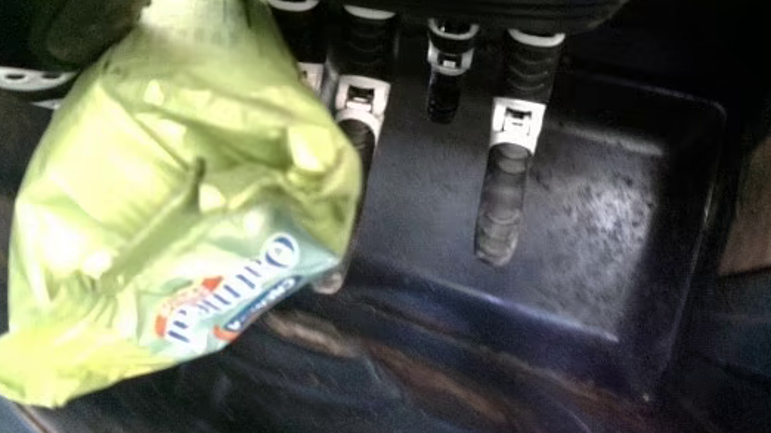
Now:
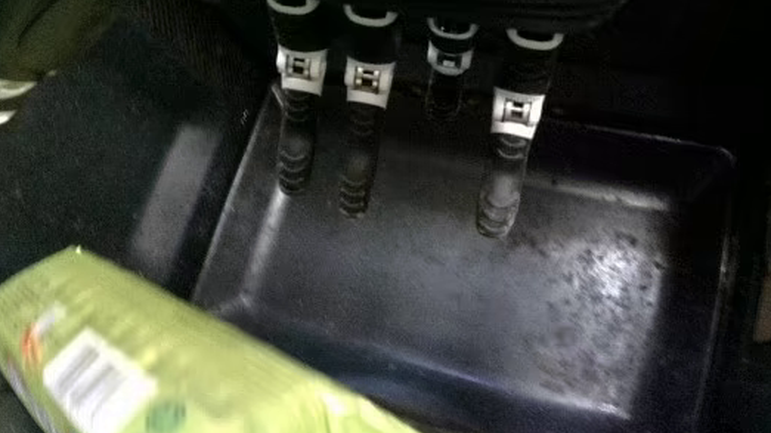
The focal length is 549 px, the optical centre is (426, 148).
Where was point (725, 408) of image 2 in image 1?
[692, 334]
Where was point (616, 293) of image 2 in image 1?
[610, 227]
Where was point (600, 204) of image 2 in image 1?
[601, 147]
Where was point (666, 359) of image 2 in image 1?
[650, 290]
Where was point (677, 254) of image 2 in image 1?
[666, 196]
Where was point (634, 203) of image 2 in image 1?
[633, 148]
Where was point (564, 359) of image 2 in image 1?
[559, 283]
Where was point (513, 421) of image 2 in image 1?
[510, 334]
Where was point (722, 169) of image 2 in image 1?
[714, 122]
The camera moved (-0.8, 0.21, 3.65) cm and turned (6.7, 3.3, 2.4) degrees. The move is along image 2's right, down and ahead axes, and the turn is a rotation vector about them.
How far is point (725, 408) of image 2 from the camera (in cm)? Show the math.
Same point in image 1: (692, 334)
Lens distortion: too large to triangulate
Depth ~ 19.8 cm
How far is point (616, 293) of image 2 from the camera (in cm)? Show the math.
Same point in image 1: (610, 227)
Lens distortion: too large to triangulate
Depth ~ 28.3 cm
